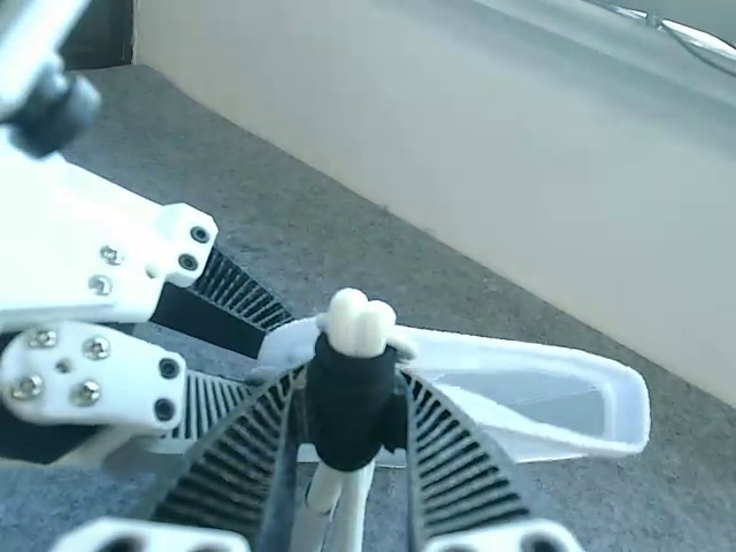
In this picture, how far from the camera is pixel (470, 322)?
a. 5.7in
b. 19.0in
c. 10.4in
b.
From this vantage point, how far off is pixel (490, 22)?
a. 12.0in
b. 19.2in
b.
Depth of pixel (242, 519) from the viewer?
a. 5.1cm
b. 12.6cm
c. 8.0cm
c.
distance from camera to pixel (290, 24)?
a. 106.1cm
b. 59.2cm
b.
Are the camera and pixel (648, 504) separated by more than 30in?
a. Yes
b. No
b.
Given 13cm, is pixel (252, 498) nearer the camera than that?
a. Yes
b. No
a.
